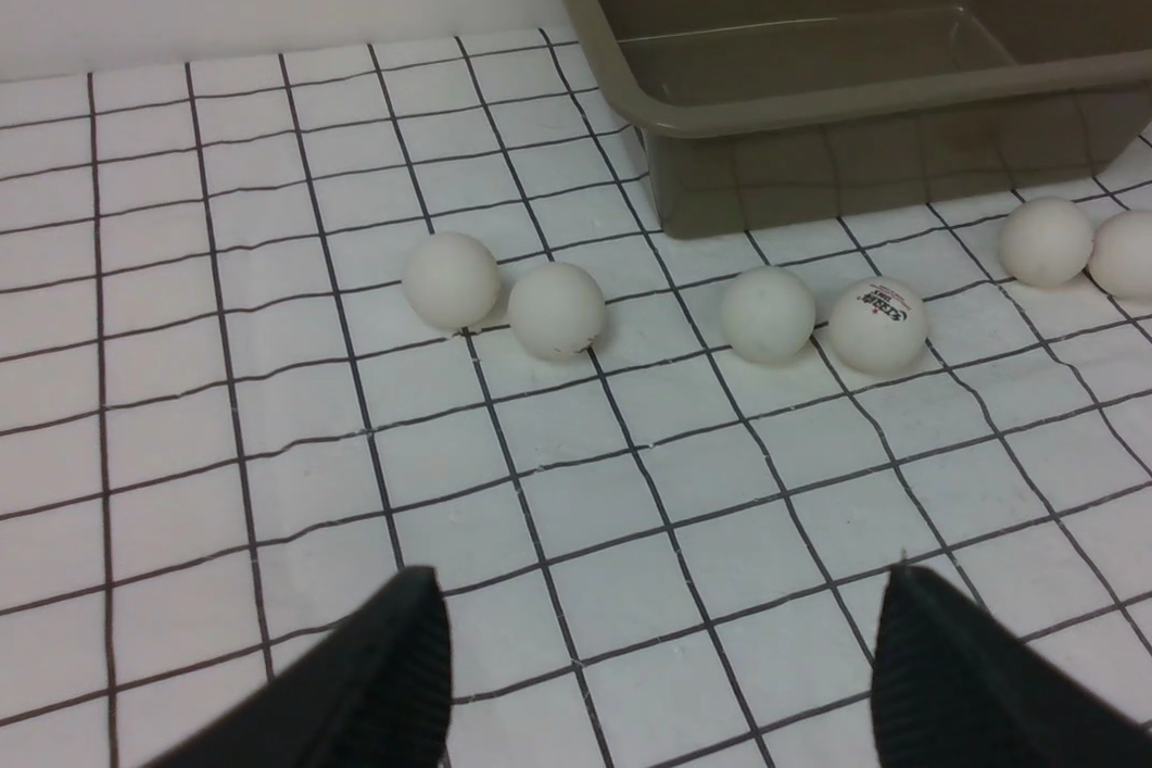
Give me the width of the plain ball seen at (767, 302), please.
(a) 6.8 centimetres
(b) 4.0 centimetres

b

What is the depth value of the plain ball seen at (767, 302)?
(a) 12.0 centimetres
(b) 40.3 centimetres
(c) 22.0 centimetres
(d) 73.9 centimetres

b

